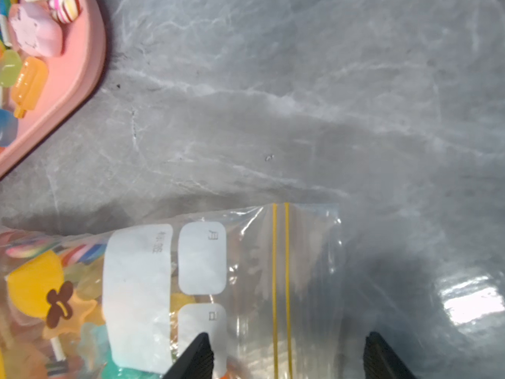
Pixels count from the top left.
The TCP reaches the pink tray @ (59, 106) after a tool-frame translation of 123 mm to the left, 69 mm up and 79 mm forward.
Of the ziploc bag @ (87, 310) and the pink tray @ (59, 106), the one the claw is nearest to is the ziploc bag.
